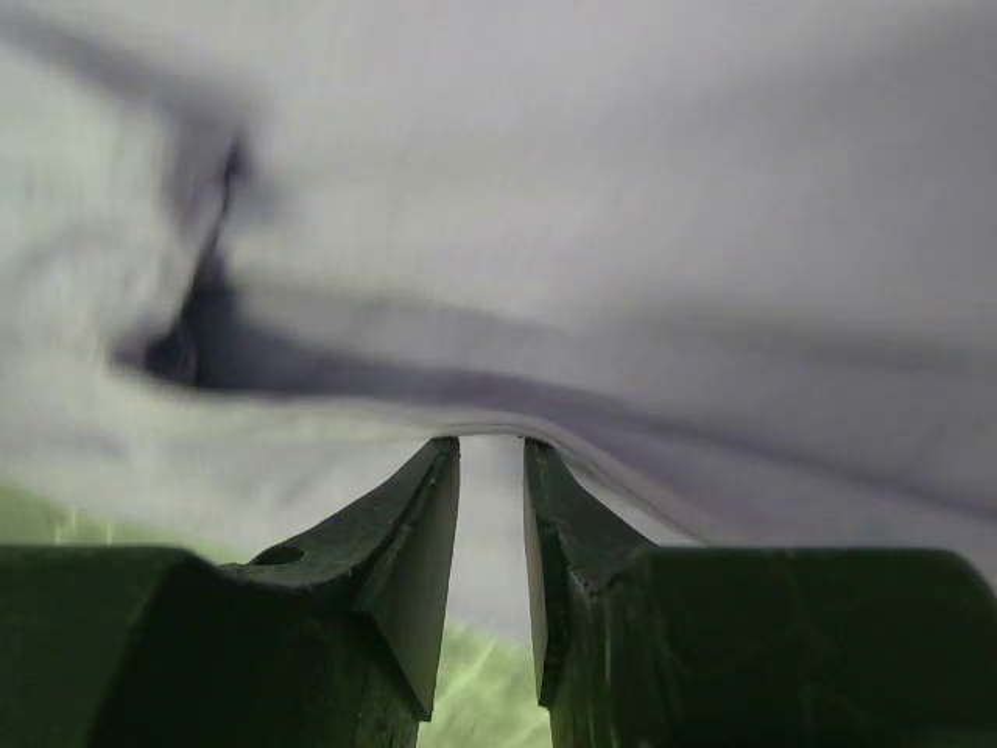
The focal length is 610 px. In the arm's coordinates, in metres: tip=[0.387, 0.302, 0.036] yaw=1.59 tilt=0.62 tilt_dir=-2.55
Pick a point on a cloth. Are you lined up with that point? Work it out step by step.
Cloth: at (673, 240)
Where the gripper would land if lowered straight down: (507, 426)
Gap right in the picture: about 0.038 m
Gap up in the picture: about 0.049 m
Picture right, in the arm's axes = (cos(yaw), sin(yaw)) = (cos(1.59), sin(1.59)) = (-0.019, 1.000)
Picture up, in the arm's axes = (-sin(yaw), cos(yaw)) = (-1.000, -0.019)
Move = gap right * picture right + gap up * picture up = 0.038 * (-0.019, 1.000) + 0.049 * (-1.000, -0.019) = (-0.050, 0.037) m
New position = tip + move = (0.387, 0.302) + (-0.050, 0.037) = (0.337, 0.339) m
Distance to move = sqrt((-0.050)^2 + 0.037^2) = 0.062 m
Lined up (within 0.02 m)? 0.062 >= 0.02, so no
